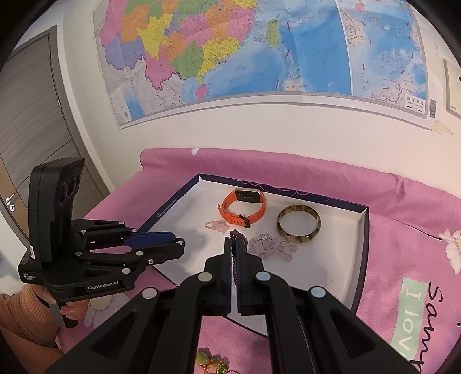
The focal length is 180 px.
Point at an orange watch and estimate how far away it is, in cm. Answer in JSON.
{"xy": [247, 195], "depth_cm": 27.4}
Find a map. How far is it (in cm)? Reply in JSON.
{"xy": [167, 55], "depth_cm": 27.7}
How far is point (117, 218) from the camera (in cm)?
34.0
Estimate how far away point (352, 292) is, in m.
0.133
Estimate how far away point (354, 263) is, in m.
0.162
